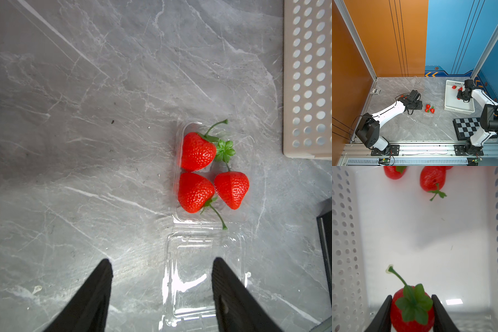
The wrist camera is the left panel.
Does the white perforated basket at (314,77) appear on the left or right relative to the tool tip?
The answer is right.

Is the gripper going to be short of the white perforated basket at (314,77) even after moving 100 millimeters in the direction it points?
yes

